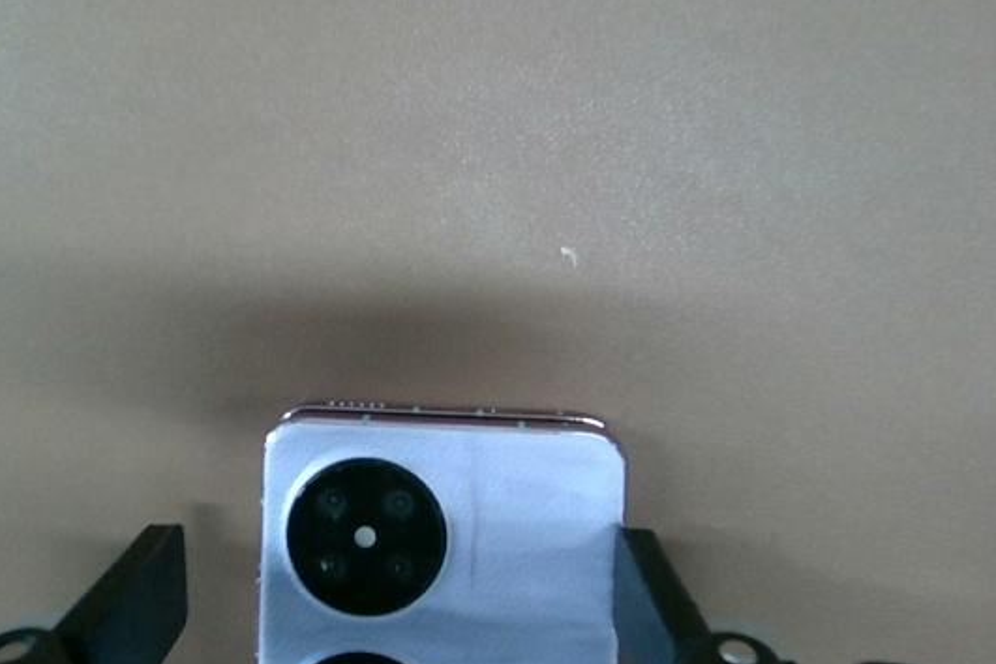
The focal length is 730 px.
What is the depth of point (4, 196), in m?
0.162
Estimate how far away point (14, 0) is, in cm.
16.0
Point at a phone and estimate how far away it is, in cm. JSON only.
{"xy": [437, 543], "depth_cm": 14.3}
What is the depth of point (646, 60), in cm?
15.5
